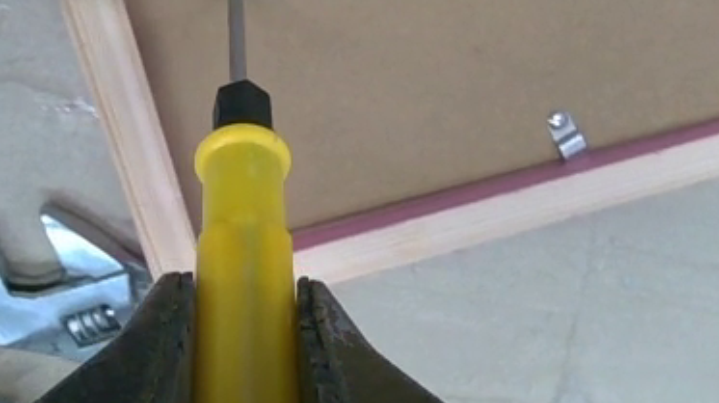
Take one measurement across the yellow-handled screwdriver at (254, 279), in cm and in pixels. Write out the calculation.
Real span ≈ 1.6 cm
Edge pixels: (195, 279), (293, 279)
Span in the image = 293 − 195 = 98 px
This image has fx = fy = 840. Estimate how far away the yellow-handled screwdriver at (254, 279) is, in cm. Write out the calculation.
Depth = focal length × real span ÷ span in the image = 840 × 1.6 ÷ 98 = 13.7 cm
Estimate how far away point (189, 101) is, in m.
0.239
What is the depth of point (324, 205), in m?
0.258
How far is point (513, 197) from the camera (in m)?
0.257
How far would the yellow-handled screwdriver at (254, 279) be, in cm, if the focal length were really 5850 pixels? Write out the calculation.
Depth = focal length × real span ÷ span in the image = 5850 × 1.6 ÷ 98 = 95.5 cm
